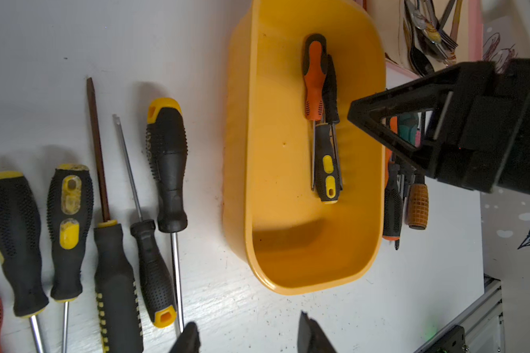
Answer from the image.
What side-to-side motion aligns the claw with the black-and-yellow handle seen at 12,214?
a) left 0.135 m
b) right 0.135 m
a
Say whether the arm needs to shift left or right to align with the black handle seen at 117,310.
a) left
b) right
a
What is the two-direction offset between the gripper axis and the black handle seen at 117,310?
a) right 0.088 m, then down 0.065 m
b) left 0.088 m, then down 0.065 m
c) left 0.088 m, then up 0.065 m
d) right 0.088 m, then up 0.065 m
b
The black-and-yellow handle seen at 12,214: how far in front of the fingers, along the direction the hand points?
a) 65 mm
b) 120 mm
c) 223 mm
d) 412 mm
a
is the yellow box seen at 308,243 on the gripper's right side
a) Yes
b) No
a
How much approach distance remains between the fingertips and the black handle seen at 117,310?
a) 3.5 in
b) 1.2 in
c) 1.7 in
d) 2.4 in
d
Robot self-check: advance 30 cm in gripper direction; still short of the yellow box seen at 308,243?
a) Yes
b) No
b
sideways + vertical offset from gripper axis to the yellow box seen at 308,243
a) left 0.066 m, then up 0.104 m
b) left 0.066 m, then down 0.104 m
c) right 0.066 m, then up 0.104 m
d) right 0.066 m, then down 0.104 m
d
